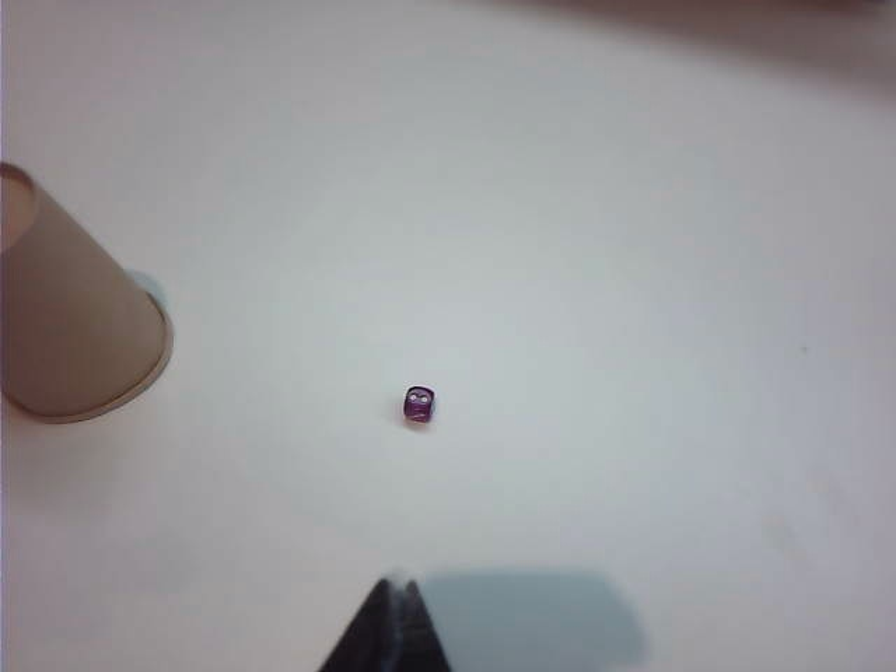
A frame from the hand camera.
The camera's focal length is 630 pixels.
gripper tip distance to the purple die:
18.0 cm.
